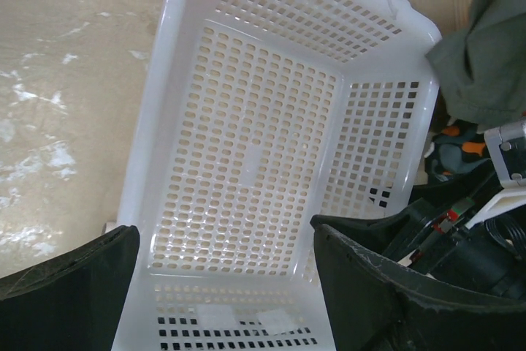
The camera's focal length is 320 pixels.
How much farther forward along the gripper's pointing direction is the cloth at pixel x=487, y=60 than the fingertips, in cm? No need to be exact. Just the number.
21
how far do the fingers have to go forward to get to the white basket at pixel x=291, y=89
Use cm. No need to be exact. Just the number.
24
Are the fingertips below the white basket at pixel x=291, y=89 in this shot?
yes
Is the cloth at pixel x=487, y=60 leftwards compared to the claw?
no
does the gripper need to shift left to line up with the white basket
no
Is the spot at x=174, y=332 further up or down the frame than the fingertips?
down
